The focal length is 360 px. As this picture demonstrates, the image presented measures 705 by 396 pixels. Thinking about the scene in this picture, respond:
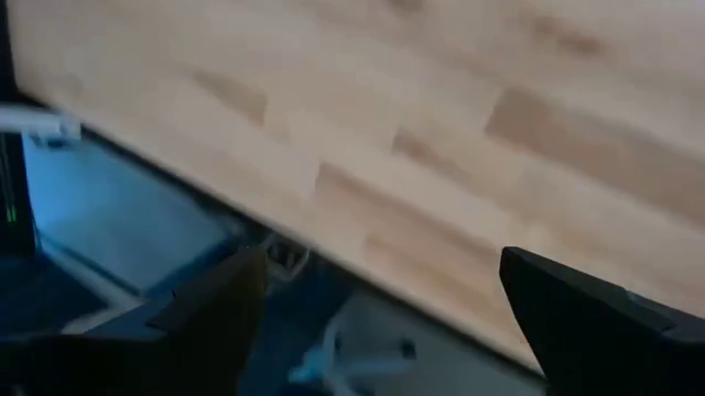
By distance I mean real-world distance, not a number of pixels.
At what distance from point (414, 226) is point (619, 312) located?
0.892ft

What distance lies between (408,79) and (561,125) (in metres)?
0.12

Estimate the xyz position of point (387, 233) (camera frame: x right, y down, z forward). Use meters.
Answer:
(0.027, 0.035, 0.351)

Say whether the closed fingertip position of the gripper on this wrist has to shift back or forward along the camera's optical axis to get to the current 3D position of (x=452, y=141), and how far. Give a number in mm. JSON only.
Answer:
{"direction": "forward", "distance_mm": 190}

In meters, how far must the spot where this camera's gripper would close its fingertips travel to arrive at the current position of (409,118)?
0.21

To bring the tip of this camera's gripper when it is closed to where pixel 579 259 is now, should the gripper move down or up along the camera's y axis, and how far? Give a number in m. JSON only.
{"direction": "down", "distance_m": 0.033}

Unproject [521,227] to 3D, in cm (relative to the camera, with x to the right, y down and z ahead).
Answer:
(13.9, 2.5, 30.5)

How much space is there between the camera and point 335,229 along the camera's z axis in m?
0.37

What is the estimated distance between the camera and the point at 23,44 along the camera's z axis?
42.5cm

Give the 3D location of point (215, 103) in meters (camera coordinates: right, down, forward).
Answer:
(-0.148, -0.097, 0.364)

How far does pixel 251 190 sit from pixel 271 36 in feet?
0.52

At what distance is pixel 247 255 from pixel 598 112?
27.1cm

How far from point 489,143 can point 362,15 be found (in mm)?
145

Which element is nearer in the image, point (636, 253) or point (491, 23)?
point (491, 23)

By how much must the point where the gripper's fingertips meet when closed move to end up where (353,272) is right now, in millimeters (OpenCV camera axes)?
(-18, 61, 273)

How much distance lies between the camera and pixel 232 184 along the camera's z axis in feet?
1.29

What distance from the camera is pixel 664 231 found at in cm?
27.0

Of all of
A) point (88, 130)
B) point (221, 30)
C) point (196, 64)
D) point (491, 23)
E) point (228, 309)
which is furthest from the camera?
point (88, 130)

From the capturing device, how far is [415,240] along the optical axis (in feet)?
1.13

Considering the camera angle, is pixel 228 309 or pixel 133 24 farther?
pixel 133 24

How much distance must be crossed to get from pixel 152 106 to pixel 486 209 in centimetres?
36.7

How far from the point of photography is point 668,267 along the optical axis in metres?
0.28

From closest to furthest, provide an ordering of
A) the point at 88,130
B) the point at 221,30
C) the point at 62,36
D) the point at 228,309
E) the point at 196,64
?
the point at 228,309
the point at 221,30
the point at 196,64
the point at 62,36
the point at 88,130

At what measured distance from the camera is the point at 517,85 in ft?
0.88

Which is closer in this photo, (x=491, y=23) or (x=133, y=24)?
(x=491, y=23)

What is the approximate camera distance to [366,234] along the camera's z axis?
0.36 m

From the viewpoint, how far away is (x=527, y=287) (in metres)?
0.09
